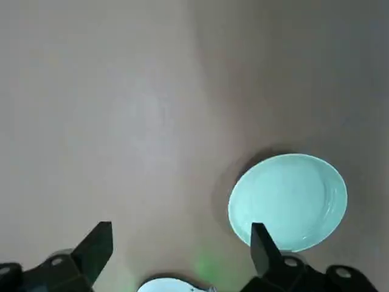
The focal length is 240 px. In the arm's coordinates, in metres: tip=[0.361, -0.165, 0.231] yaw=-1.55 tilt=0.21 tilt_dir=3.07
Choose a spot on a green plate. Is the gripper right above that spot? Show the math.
Green plate: at (288, 200)
Going straight down, the gripper lands at: (195, 133)
Error right in the picture ≈ 0.163 m
Error up in the picture ≈ -0.122 m
Picture right, in the arm's axes = (cos(yaw), sin(yaw)) = (cos(-1.55), sin(-1.55)) = (0.021, -1.000)
Picture up, in the arm's axes = (-sin(yaw), cos(yaw)) = (1.000, 0.021)
Move = error right × picture right + error up × picture up = 0.163 × (0.021, -1.000) + (-0.122) × (1.000, 0.021) = (-0.119, -0.166) m
Target = tip + move = (0.361, -0.165) + (-0.119, -0.166) = (0.242, -0.331) m
Length of the move = √((-0.119)² + (-0.166)²) = 0.204 m
Lined up (within 0.02 m)? 0.204 ≥ 0.02, so no
